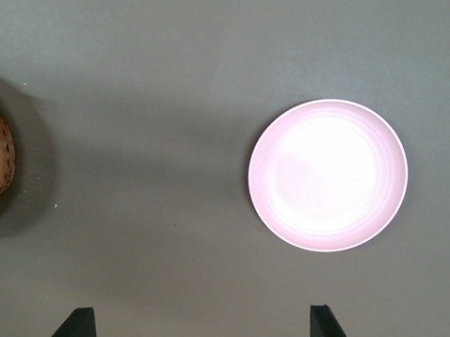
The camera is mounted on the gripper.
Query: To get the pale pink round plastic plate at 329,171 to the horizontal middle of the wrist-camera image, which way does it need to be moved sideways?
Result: left
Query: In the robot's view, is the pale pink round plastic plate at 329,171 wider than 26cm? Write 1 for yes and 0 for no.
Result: 0
